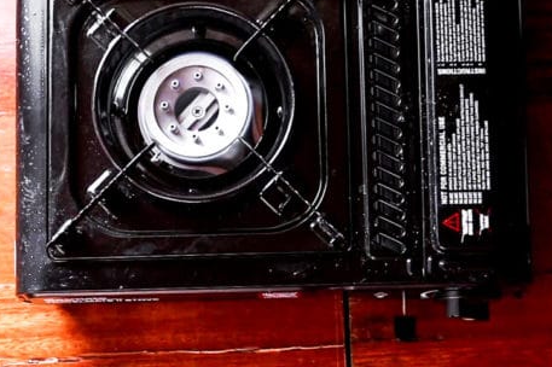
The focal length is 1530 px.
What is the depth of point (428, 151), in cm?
103.9
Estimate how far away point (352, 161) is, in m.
1.042
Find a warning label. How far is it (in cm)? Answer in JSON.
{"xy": [462, 95], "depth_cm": 103.6}
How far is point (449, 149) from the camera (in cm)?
103.6
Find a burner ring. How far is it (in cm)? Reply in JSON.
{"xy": [197, 112], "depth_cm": 104.9}
